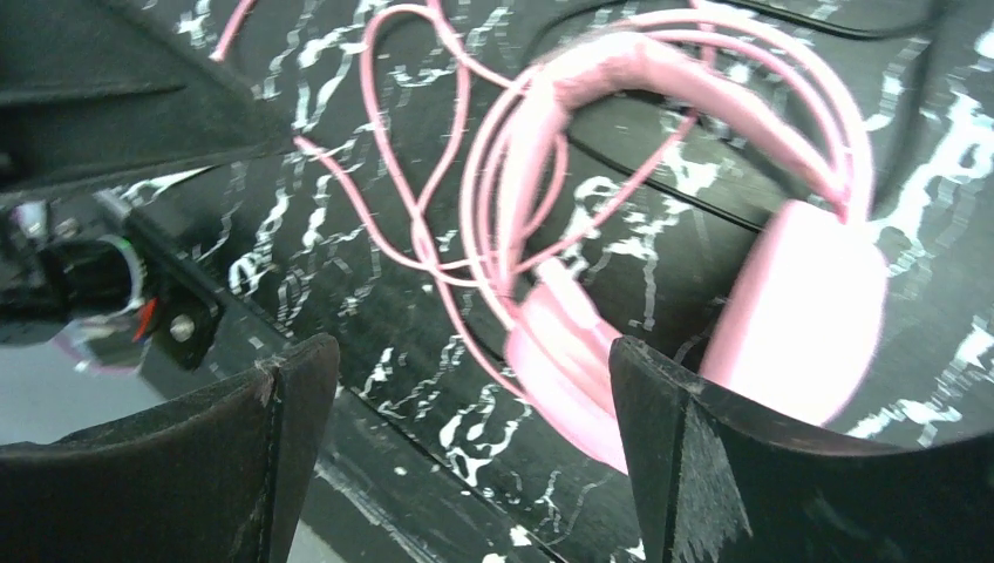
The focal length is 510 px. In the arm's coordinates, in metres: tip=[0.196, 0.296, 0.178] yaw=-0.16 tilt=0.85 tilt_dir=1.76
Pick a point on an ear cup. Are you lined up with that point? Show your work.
Ear cup: pixel (557, 351)
Where the gripper would land if it went straight down: (542, 311)
Error right in the picture ≈ 0.009 m
Error up in the picture ≈ -0.015 m
Picture right, in the arm's axes = (cos(yaw), sin(yaw)) = (cos(-0.16), sin(-0.16)) = (0.987, -0.159)
Picture up, in the arm's axes = (-sin(yaw), cos(yaw)) = (0.159, 0.987)
Move = error right * picture right + error up * picture up = 0.009 * (0.987, -0.159) + (-0.015) * (0.159, 0.987) = (0.006, -0.016) m
New position = tip + move = (0.196, 0.296) + (0.006, -0.016) = (0.202, 0.280) m
Length of the move = sqrt(0.006^2 + (-0.016)^2) = 0.017 m
Lined up (within 0.02 m)? 0.017 < 0.02, so yes
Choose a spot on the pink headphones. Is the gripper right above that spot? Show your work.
Pink headphones: pixel (795, 337)
Where the gripper would land if it went straight down: (542, 311)
Error right in the picture ≈ 0.096 m
Error up in the picture ≈ -0.003 m
Picture right, in the arm's axes = (cos(yaw), sin(yaw)) = (cos(-0.16), sin(-0.16)) = (0.987, -0.159)
Picture up, in the arm's axes = (-sin(yaw), cos(yaw)) = (0.159, 0.987)
Move = error right * picture right + error up * picture up = 0.096 * (0.987, -0.159) + (-0.003) * (0.159, 0.987) = (0.094, -0.018) m
New position = tip + move = (0.196, 0.296) + (0.094, -0.018) = (0.290, 0.278) m
Length of the move = sqrt(0.094^2 + (-0.018)^2) = 0.096 m
Lined up (within 0.02 m)? 0.096 >= 0.02, so no
